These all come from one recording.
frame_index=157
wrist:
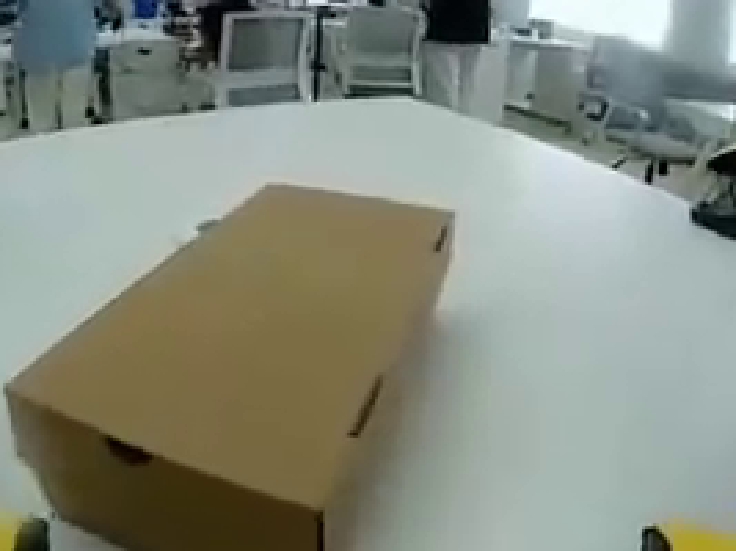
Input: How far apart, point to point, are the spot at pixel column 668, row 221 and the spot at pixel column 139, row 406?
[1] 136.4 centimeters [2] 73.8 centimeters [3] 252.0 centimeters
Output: 2
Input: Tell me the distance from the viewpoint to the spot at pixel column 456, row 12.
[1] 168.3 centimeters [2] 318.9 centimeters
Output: 2
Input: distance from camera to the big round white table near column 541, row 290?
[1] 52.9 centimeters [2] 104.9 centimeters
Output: 1
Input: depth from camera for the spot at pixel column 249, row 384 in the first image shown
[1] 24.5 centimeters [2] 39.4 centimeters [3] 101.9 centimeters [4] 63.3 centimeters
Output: 1
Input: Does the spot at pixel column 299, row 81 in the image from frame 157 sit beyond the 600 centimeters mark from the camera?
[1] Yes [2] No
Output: 2
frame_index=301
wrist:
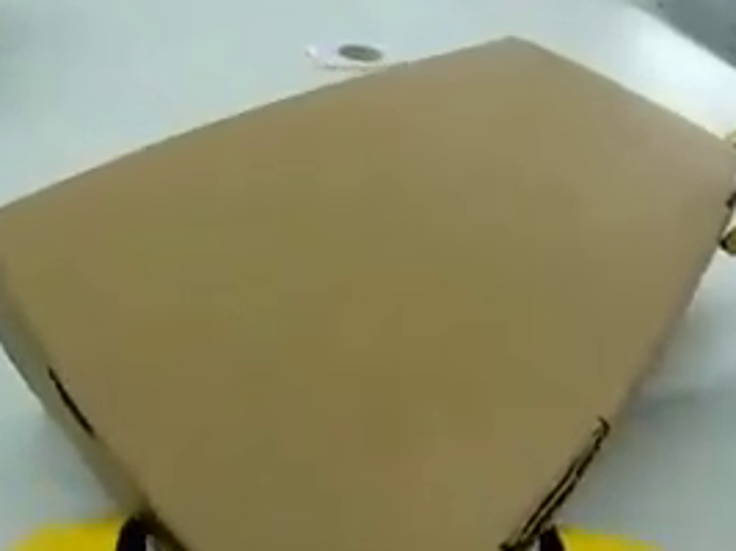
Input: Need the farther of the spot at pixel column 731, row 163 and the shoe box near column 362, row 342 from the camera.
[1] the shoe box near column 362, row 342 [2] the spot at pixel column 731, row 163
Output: 2
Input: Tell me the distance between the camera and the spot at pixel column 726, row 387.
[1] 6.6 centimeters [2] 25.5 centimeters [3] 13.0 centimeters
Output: 2
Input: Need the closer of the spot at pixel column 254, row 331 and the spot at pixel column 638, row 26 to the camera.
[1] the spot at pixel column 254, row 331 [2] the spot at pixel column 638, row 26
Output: 1
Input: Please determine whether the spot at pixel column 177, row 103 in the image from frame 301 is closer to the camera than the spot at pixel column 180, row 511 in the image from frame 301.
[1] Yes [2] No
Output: 2
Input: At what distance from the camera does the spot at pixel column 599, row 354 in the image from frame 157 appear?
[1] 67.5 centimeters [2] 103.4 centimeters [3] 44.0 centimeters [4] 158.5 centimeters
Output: 3
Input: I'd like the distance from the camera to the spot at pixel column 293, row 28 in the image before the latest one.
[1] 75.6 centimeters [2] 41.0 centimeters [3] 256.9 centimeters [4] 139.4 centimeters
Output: 3
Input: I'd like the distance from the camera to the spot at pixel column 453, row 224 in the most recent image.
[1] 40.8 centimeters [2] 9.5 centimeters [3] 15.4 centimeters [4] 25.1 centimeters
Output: 3
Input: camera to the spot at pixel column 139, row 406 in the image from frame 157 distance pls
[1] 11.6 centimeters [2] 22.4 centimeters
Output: 2
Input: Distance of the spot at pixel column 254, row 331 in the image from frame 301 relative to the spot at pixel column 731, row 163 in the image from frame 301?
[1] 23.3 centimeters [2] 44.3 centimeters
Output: 1
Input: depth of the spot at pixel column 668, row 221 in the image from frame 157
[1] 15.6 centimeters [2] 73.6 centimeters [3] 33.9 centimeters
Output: 2
